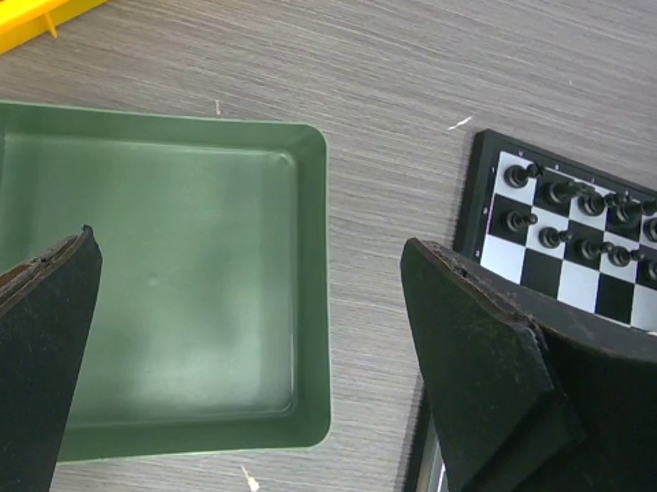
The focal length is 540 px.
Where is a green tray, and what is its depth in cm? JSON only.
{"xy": [312, 264], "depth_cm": 33.2}
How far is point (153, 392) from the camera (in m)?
0.325
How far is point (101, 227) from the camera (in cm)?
33.7
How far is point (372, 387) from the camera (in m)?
0.355
